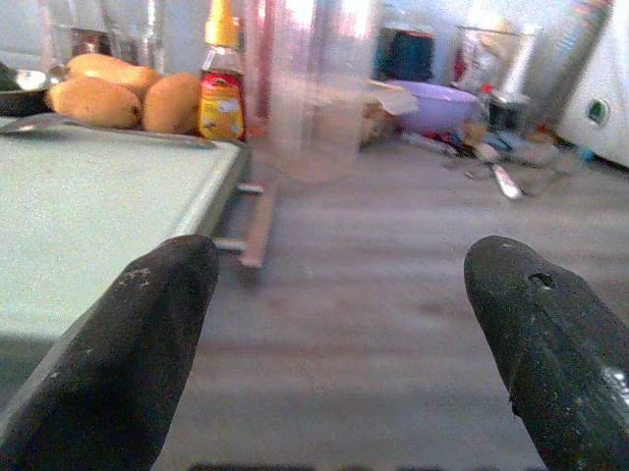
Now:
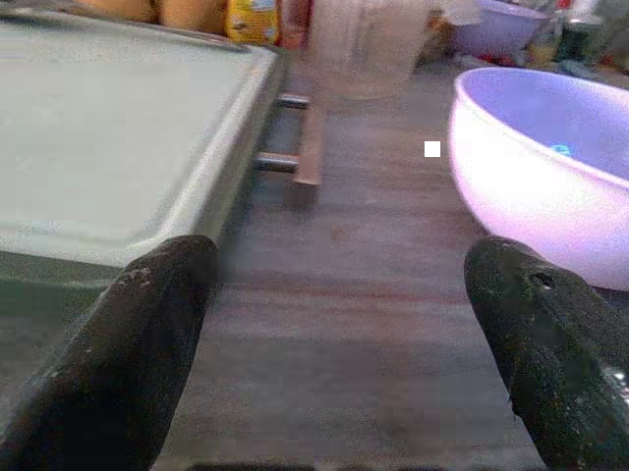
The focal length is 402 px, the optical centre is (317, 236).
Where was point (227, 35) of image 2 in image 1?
[198, 134]
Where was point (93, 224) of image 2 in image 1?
[74, 308]
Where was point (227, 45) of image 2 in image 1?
[197, 144]
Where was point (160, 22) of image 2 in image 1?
[142, 126]
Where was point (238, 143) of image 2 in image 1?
[197, 233]
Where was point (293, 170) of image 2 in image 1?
[240, 252]
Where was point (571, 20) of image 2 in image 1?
[502, 99]
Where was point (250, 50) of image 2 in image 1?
[216, 146]
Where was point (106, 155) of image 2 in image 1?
[87, 250]
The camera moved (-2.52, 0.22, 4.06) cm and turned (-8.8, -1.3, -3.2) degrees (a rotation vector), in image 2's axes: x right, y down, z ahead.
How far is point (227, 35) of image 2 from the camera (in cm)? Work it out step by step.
Same point in image 1: (198, 134)
Lens distortion: small
Corrected for the turn = (198, 134) rotated by (8.8, 1.3, 3.2) degrees = (210, 59)
Shift in y = 59 − 35 = 24 px
Pixels from centre = 59 − 236 = -177 px
Depth = (focal length × move down − pixels from centre × move ahead) ÷ shift = (402 × 0.22 − (-177) × 4.06) ÷ 24 = (88.44 − (-718.62)) ÷ 24 = 807.06 ÷ 24 = 33.6 cm
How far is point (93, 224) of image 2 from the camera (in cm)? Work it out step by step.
Same point in image 1: (74, 308)
Lens distortion: small
Corrected for the turn = (74, 308) rotated by (8.8, 1.3, 3.2) degrees = (87, 232)
Shift in y = 232 − 224 = 8 px, too small to triangulate
Depth ≈ 12.1 cm
